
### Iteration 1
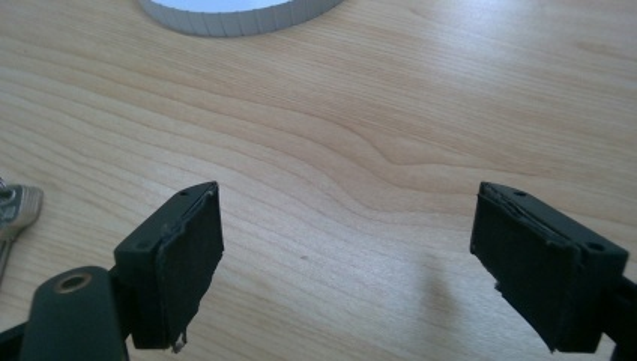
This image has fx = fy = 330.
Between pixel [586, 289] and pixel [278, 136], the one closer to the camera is pixel [586, 289].
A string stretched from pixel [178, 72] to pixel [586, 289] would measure 19.5 cm.
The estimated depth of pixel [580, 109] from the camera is 15.4 cm.
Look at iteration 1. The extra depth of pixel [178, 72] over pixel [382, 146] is 3.2 cm.

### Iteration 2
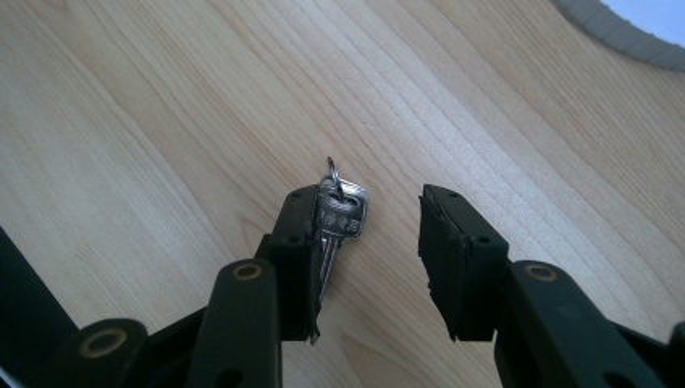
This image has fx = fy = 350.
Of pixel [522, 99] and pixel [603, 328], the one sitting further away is pixel [522, 99].
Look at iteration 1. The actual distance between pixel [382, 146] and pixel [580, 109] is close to 9.8 cm.
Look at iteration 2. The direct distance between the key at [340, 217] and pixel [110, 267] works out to 11.8 cm.
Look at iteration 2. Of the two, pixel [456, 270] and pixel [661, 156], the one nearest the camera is pixel [456, 270].
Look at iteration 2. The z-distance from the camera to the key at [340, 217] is 15.0 cm.
